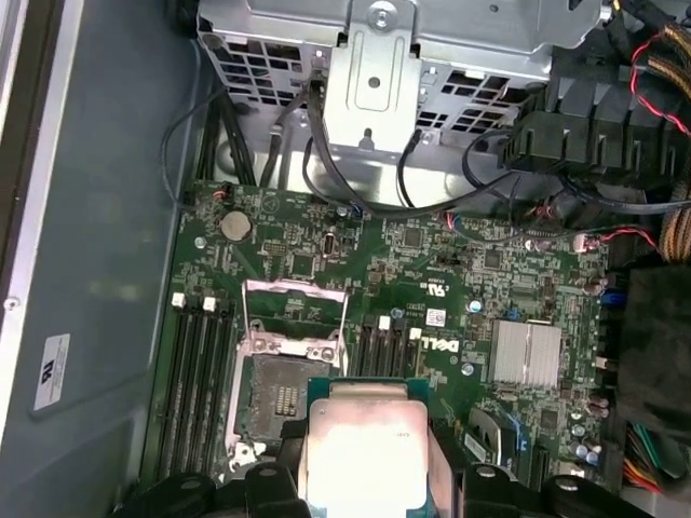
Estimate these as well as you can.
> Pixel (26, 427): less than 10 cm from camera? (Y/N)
N
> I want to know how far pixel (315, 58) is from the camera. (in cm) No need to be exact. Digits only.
24
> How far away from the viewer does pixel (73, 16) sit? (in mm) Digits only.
152
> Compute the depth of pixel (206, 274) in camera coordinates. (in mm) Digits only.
295
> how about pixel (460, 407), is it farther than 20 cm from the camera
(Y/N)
Y
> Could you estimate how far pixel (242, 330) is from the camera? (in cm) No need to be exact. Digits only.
29
